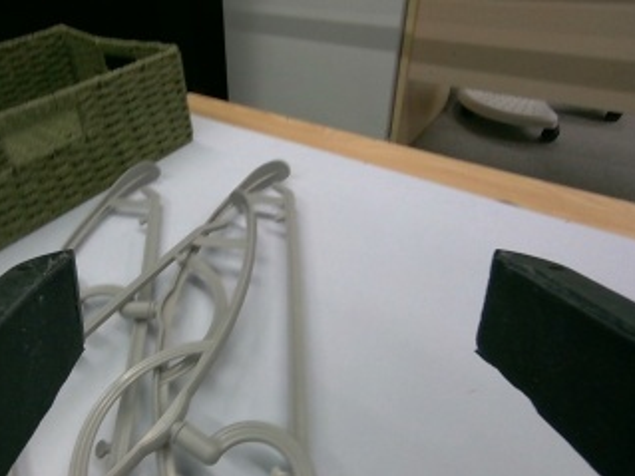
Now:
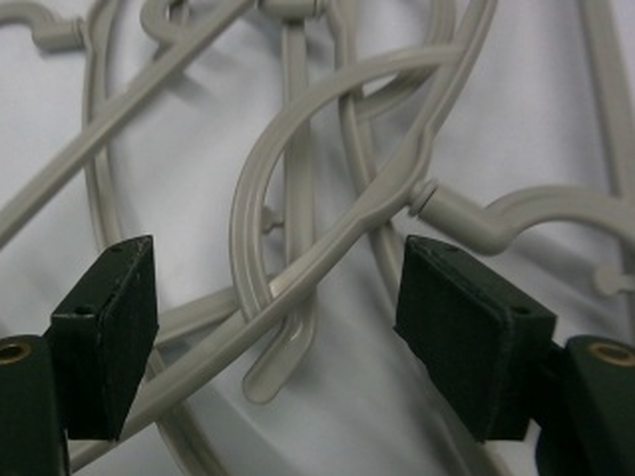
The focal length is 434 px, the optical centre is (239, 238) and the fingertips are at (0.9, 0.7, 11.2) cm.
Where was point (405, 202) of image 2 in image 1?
[168, 434]
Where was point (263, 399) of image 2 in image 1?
out of view
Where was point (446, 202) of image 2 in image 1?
[188, 433]
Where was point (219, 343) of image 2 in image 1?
out of view
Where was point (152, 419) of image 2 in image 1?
out of view
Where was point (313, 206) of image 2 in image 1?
[133, 438]
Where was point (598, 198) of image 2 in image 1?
[270, 428]
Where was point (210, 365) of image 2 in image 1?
out of view
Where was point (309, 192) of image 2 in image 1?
[129, 429]
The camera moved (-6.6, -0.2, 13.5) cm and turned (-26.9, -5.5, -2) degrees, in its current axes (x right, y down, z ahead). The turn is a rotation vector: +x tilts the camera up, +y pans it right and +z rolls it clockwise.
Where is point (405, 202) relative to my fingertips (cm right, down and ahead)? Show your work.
Match in image 1: (168, 434)
Lens distortion: small
With the camera's turn undone = (168, 434) rotated by (26.9, 5.5, 2) degrees = (212, 216)
Disparity in x = 212 − 405 = -193 px
Pixels from centre = 212 − 239 = -27 px
Depth = (focal length × move right − pixels from centre × move ahead) / disparity = (434 × (-6.6) − (-27) × 13.5) / (-193) = (-2864.4 − (-364.5)) / (-193) = -2499.9 / (-193) = 13.0 cm
Right of the camera = (x − centre x) × depth / focal length = (405 − 239) × 13.0 / 434 = 5.0 cm
Down from the camera = (y − centre y) × depth / focal length = (202 − 238) × 13.0 / 434 = -1.1 cm
From the fingertips = (right, down, depth) − fingertips = (5.0, -1.1, 13.0) − (0.9, 0.7, 11.2) = (4.1, -1.8, 1.8) cm
Is that point where the fingertips would close? no
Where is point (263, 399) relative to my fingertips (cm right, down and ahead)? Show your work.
Match in image 1: out of view, so can't triangulate
Depth ≈ 12.3 cm
Right of the camera = (x − centre x) × depth / focal length = (263 − 239) × 12.3 / 434 = 0.7 cm
Down from the camera = (y − centre y) × depth / focal length = (399 − 238) × 12.3 / 434 = 4.6 cm
From the fingertips = (right, down, depth) − fingertips = (0.7, 4.6, 12.3) − (0.9, 0.7, 11.2) = (-0.2, 3.9, 1.1) cm
Is that point where the fingertips would close? no
